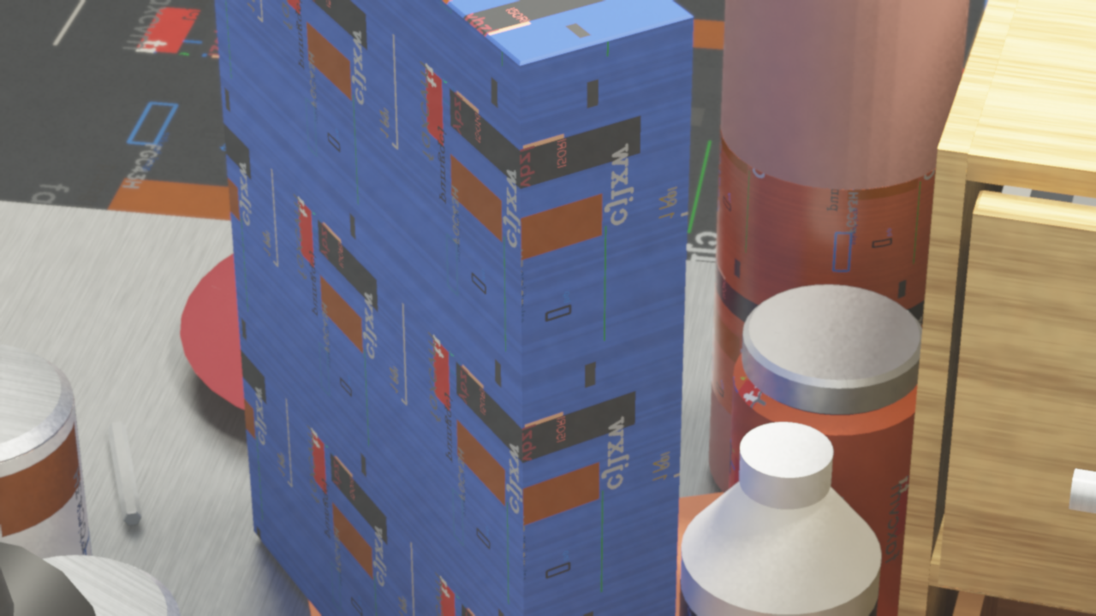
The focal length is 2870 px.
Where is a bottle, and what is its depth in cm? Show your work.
Position in the image: (780, 537)
Opposite edges: (694, 519), (861, 519)
Span in the image = 861 - 694 = 167 px
True span ≈ 5.5 cm
Distance = focal length * true span / span in the image = 2870 * 5.5 / 167 = 94.5 cm
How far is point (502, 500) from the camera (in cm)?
89.4
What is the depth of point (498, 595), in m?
0.918
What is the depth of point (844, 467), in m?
1.005
